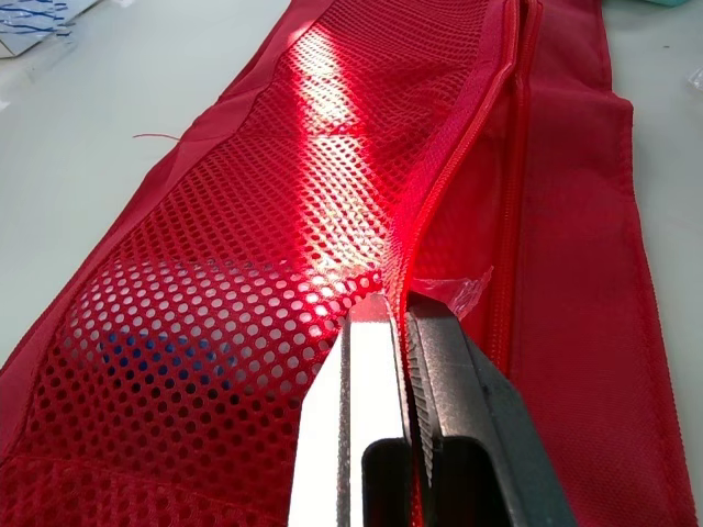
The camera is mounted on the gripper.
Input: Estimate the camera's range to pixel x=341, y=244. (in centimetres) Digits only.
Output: 12.4
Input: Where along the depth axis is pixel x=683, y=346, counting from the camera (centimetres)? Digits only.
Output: 10.5
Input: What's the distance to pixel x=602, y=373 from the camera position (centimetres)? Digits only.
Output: 10.8
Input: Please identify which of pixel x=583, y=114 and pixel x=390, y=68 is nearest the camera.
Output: pixel x=583, y=114
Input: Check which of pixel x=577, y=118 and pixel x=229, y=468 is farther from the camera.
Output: pixel x=577, y=118
